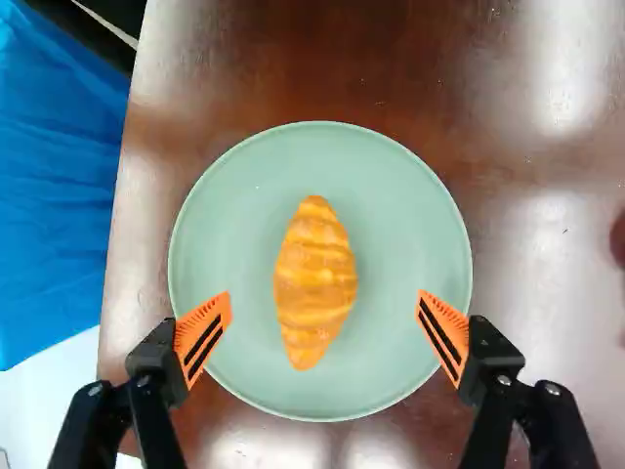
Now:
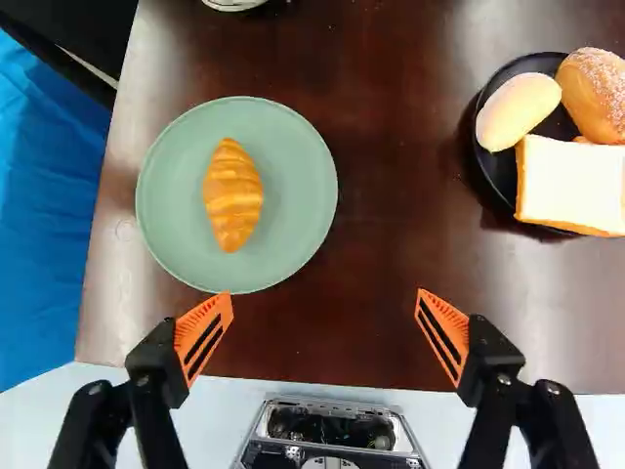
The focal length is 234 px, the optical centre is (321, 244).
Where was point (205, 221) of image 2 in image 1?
[264, 306]
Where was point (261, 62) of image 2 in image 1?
[373, 55]
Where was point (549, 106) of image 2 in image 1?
out of view
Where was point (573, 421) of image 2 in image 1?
on the gripper
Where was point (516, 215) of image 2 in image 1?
out of view
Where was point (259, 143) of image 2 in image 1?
[356, 202]
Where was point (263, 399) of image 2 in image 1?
hidden
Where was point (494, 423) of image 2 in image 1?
on the gripper
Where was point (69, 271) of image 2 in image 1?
[76, 245]
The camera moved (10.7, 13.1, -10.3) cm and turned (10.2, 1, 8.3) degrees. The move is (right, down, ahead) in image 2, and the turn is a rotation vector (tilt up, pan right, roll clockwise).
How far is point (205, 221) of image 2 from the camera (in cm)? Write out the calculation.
In image 1: (264, 306)
Lens distortion: small
Corrected for the turn = (264, 306) rotated by (-10.2, -1, -8.3) degrees = (269, 362)
Shift in y = 362 - 221 = 141 px
Pixels from centre = 362 - 244 = 118 px
Depth = (focal length * move down - pixels from centre * move ahead) / shift = (234 * 13.1 - 118 * (-10.3)) / 141 = (3065.4 - (-1215.4)) / 141 = 4280.8 / 141 = 30.4 cm
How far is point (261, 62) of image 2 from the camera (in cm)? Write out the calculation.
In image 1: (373, 55)
Lens distortion: small
Corrected for the turn = (373, 55) rotated by (-10.2, -1, -8.3) degrees = (341, 112)
Shift in x = 341 - 261 = 80 px
Pixels from centre = 341 - 321 = 20 px
Depth = (focal length * move right - pixels from centre * move ahead) / shift = (234 * 10.7 - 20 * (-10.3)) / 80 = (2503.8 - (-206)) / 80 = 2709.8 / 80 = 33.9 cm
